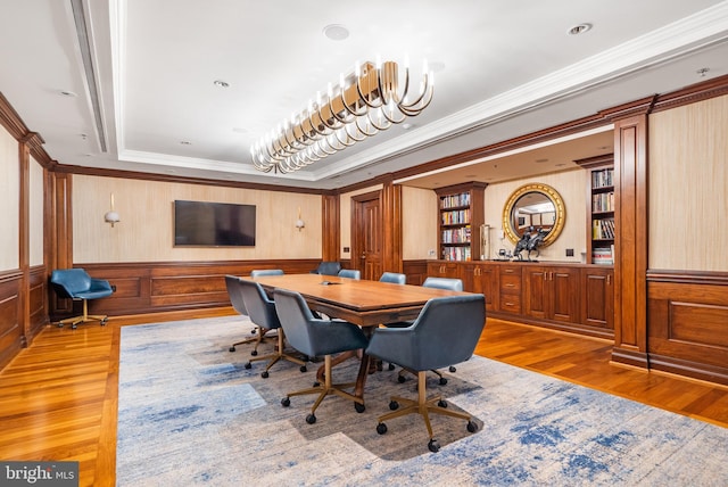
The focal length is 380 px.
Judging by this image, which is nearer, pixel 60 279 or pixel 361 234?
pixel 60 279

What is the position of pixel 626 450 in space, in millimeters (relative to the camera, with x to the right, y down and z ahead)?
(1420, 1118, 2066)

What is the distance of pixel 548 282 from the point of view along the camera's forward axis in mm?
5121

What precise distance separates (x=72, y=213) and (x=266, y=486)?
237 inches

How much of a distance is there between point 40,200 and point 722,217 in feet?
25.2

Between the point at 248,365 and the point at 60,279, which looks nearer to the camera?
the point at 248,365

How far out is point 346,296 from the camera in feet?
9.31

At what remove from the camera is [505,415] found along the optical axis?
2490 mm

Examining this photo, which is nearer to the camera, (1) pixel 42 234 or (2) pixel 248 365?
(2) pixel 248 365

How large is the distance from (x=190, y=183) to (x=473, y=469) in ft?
21.6

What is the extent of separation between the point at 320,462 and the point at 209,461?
1.89 ft

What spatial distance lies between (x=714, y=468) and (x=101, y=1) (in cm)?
394

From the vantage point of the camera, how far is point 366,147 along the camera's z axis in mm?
5598

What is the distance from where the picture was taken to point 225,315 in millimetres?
6168

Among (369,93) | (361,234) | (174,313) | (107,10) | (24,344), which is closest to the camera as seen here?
(107,10)

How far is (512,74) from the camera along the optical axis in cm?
324

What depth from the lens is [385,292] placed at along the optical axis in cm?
305

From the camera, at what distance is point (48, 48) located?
8.19 ft

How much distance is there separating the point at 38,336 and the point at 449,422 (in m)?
5.18

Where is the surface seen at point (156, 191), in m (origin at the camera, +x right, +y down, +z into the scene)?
(-3.58, -0.89, 6.59)

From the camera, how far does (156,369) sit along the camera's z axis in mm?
3477

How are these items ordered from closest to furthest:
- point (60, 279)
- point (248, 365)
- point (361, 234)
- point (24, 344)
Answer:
1. point (248, 365)
2. point (24, 344)
3. point (60, 279)
4. point (361, 234)

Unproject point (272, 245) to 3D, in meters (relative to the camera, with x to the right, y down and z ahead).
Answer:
(-1.86, 0.03, 7.73)
